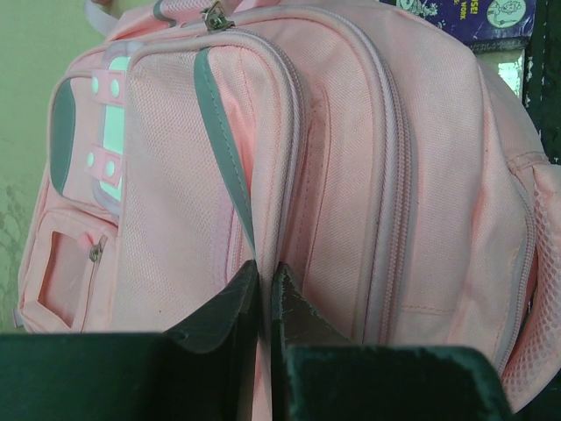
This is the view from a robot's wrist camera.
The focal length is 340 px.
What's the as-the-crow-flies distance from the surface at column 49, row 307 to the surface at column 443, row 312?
13.3 in.
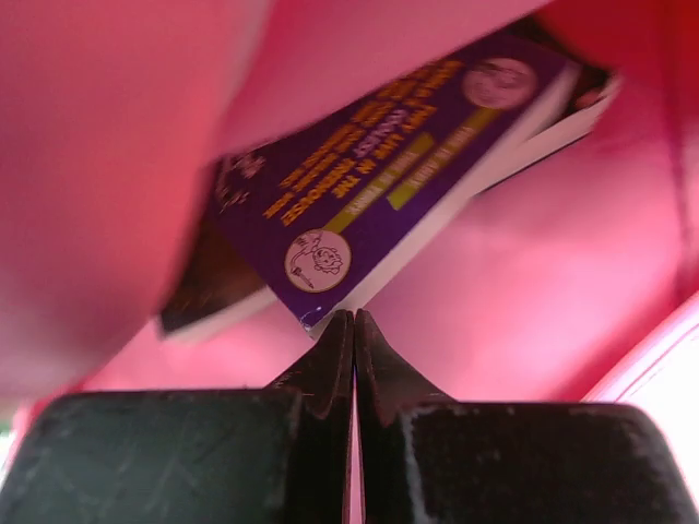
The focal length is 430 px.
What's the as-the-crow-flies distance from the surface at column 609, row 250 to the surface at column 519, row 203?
1.7 in.
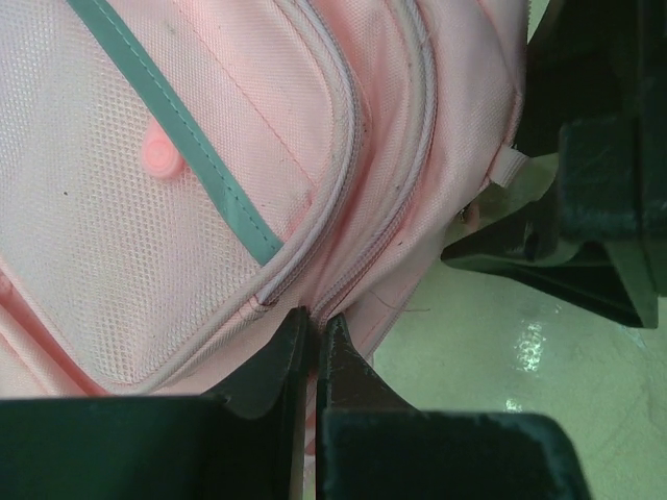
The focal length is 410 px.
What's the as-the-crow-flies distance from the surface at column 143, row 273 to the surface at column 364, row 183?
3.1 in.
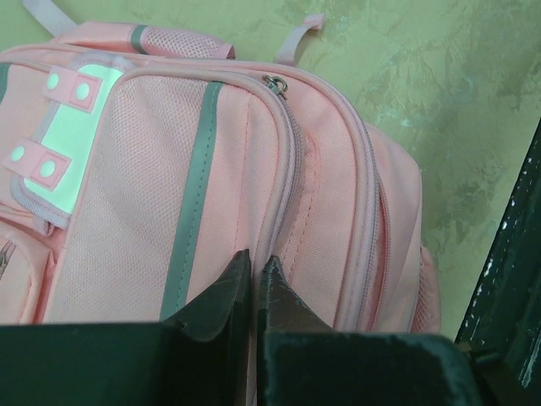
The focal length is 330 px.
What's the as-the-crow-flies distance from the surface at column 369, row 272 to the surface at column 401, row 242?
2.3 in.
